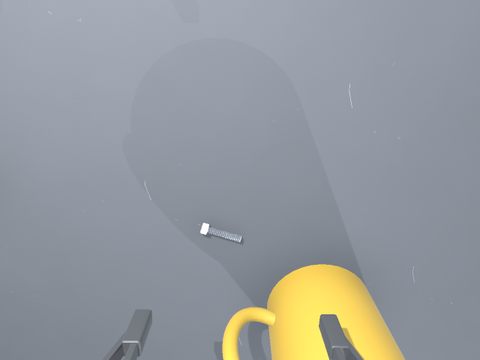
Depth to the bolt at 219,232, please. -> roughly 24.3 centimeters
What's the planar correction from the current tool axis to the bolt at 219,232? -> 1.3 centimeters to the left, then 0.1 centimeters up
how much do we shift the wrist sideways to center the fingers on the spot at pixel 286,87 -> 3.2 centimeters to the right
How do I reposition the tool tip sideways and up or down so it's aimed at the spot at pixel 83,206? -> 11.2 centimeters to the left, then 1.9 centimeters up
